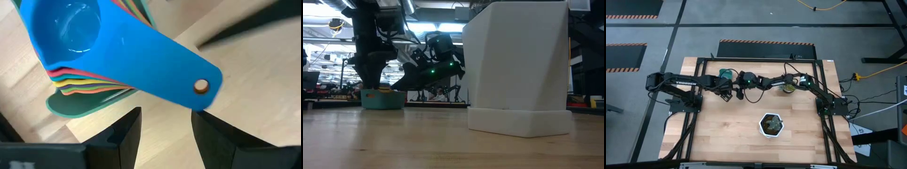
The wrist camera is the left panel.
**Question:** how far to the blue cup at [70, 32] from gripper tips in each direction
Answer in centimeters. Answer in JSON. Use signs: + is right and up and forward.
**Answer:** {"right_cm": -6.8, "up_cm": 5.4, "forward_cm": 1.8}

